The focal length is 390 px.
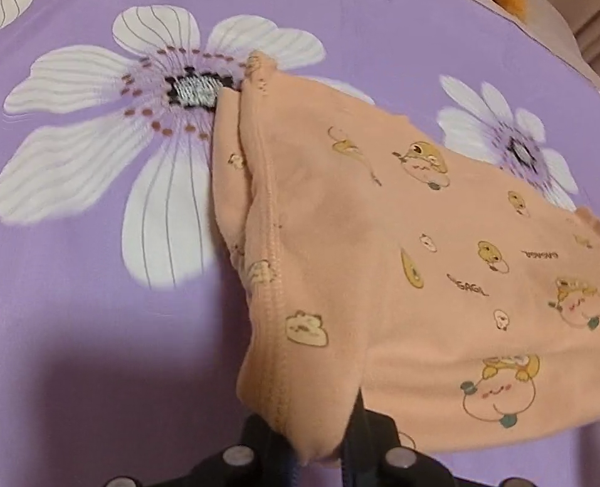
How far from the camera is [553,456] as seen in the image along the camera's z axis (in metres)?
0.183

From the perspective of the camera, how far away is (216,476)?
0.218 ft

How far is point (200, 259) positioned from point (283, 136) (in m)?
0.075

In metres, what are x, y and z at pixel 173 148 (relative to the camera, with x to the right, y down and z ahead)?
(-0.067, -0.051, 0.193)

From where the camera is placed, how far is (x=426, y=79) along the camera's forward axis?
0.359m

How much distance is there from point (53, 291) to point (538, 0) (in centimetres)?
138.1

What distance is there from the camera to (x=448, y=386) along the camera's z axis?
5.87 inches

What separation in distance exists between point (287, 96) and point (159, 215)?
106mm

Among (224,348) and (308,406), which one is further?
(224,348)

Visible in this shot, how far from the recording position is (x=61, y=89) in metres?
0.185

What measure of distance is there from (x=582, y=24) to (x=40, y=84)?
165.6 cm

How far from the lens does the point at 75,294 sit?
0.450 ft

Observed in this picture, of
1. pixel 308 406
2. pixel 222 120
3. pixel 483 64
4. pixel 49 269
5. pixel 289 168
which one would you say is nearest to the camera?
pixel 308 406

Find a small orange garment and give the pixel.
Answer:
[418, 266]

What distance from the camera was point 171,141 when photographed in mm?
195

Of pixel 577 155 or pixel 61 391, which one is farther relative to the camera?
pixel 577 155

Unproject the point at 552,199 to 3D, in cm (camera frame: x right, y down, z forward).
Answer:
(26.9, -5.5, 35.0)

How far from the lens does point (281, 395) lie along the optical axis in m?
0.092
